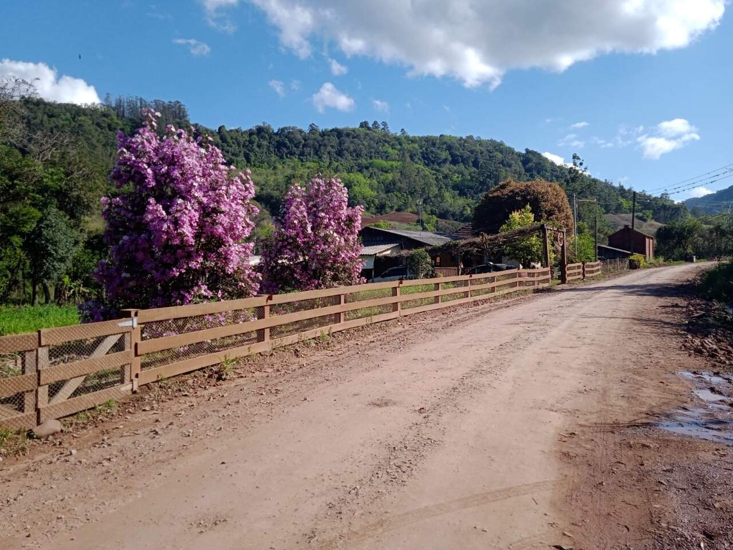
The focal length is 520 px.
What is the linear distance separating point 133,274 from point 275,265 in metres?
4.44

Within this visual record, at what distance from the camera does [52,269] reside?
31.7 m

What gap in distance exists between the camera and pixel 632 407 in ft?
19.7

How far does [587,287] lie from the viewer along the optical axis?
2538 centimetres

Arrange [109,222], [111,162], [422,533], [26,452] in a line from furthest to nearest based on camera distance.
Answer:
[111,162], [109,222], [26,452], [422,533]

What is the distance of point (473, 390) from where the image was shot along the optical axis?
262 inches

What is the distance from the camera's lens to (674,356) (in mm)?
8828

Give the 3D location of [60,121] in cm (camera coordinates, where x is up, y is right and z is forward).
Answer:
(2104, -4189, 7062)

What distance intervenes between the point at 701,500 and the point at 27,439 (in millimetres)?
5859

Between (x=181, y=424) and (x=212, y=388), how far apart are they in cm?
148

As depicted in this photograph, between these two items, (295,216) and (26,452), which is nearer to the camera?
(26,452)

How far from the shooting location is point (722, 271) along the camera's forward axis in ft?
71.6

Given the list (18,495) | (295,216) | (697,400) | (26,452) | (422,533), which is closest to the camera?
(422,533)

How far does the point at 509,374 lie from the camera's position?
745cm

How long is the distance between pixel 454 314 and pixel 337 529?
12297 mm

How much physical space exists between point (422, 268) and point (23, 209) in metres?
24.1

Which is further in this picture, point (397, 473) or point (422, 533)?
point (397, 473)

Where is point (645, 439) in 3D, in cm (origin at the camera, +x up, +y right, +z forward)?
(-159, 269, 497)

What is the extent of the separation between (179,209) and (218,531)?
600cm

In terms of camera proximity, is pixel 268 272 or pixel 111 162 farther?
pixel 111 162

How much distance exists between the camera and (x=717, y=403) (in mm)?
6191

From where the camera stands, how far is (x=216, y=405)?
20.4 ft

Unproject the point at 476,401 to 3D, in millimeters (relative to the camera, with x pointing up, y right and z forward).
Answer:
(-1515, 1310, 6164)
